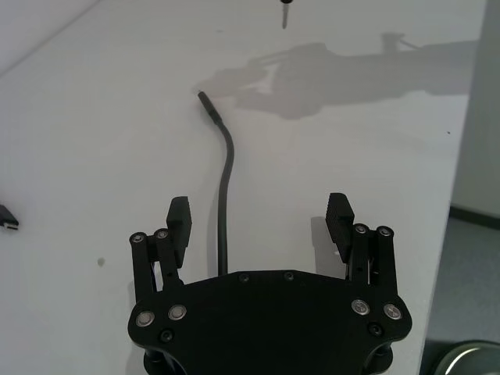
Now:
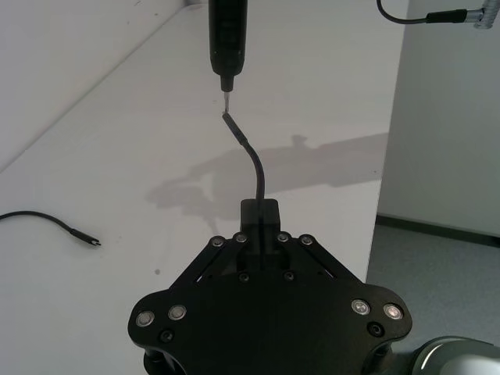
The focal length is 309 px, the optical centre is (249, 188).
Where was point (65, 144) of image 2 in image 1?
[41, 80]
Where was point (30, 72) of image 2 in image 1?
out of view
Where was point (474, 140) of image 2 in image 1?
out of view
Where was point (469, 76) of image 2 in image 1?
out of view
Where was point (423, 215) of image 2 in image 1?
[467, 197]
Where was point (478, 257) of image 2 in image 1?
out of view
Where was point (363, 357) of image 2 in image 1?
on the gripper
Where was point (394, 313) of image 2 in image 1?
on the gripper
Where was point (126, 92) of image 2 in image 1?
[121, 23]
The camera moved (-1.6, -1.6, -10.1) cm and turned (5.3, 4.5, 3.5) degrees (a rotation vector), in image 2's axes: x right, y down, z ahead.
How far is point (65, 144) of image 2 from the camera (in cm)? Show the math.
Same point in image 1: (41, 80)
Lens distortion: small
Without the rotation = (41, 80) rotated by (-5.3, -4.5, -3.5) degrees = (4, 120)
Parallax in x = 4 - 65 = -61 px
Pixels from centre = 4 - 249 = -245 px
Depth = (focal length × move right - pixels from centre × move ahead) / parallax = (309 × (-1.6) - (-245) × (-10.1)) / (-61) = (-494.4 - 2474.5) / (-61) = -2968.9 / (-61) = 48.7 cm
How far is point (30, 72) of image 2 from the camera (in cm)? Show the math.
Same point in image 1: out of view, so can't triangulate
Depth ≈ 48.8 cm
